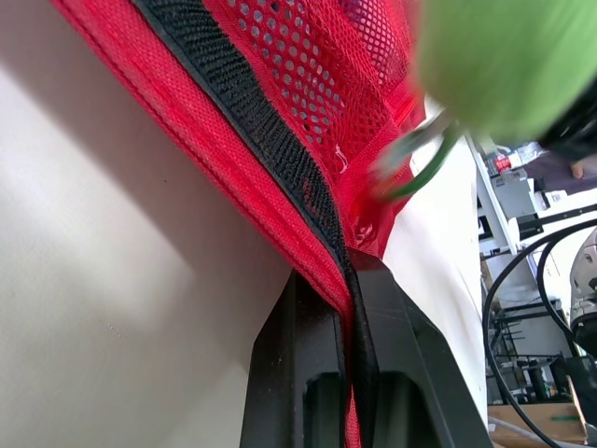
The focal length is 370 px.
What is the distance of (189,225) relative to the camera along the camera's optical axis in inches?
3.28

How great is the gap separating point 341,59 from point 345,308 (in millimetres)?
97

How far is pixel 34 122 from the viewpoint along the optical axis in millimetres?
67

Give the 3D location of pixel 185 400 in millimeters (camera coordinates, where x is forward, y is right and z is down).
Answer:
(75, -24, 36)

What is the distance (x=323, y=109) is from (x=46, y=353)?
0.100 metres

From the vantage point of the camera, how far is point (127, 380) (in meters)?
0.068

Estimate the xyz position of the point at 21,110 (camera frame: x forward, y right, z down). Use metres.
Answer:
(0.066, -0.051, -0.021)

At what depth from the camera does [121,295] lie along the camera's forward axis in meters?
0.071

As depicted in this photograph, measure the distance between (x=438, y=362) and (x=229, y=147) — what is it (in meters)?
0.051

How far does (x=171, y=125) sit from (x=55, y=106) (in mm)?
26

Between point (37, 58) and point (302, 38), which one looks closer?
point (37, 58)

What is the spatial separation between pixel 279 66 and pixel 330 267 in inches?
2.79

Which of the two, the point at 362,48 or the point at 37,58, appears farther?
the point at 362,48

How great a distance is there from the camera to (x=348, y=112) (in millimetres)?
129

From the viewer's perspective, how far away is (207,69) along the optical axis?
0.069 metres

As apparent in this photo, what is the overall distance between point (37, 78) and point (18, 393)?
0.182 feet

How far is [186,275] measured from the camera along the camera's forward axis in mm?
80

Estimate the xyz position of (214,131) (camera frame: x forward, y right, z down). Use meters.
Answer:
(0.064, -0.016, -0.017)

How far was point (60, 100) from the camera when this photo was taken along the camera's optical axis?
2.73 inches

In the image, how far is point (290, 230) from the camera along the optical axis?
0.068m
